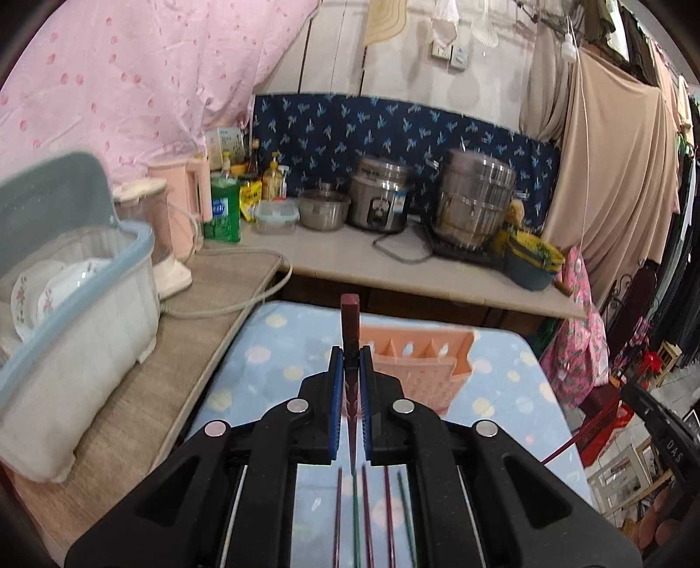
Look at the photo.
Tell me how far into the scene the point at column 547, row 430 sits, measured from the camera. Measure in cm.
35.5 centimetres.

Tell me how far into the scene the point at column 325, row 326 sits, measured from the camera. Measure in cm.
56.7 centimetres.

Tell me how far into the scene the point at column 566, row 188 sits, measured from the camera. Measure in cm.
87.1 centimetres.

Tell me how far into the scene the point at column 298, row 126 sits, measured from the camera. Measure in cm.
103.0 centimetres.

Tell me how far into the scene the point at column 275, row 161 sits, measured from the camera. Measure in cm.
96.8 centimetres.

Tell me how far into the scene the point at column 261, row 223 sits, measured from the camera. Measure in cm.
81.3 centimetres.

